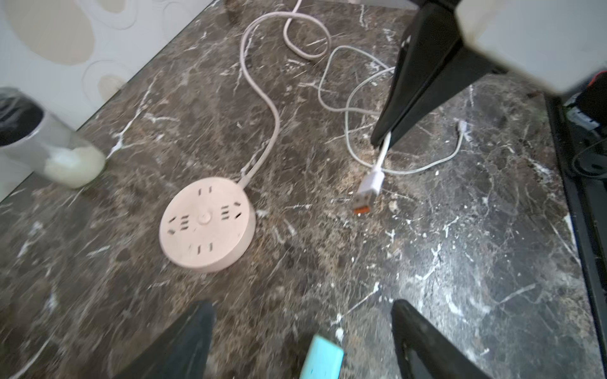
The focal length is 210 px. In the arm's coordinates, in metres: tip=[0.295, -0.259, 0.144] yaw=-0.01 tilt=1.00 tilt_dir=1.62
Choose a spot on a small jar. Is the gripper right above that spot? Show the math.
Small jar: pixel (58, 161)
Where the gripper would land: (312, 315)
Error right in the image ≈ -0.321 m
Error up in the image ≈ 0.162 m
Image right, in the arm's axes = (cos(yaw), sin(yaw)) = (cos(-0.01), sin(-0.01)) = (1.000, -0.010)
Image up, in the arm's axes = (-sin(yaw), cos(yaw)) = (0.010, 1.000)
Move = error right * image right + error up * image up = -0.321 * (1.000, -0.010) + 0.162 * (0.010, 1.000) = (-0.319, 0.165) m
Goal = tip + move = (0.295, -0.259) + (-0.319, 0.165) = (-0.024, -0.094) m
Length of the move = sqrt((-0.319)^2 + 0.165^2) = 0.359 m
Lined up (within 0.02 m)? 0.359 >= 0.02, so no
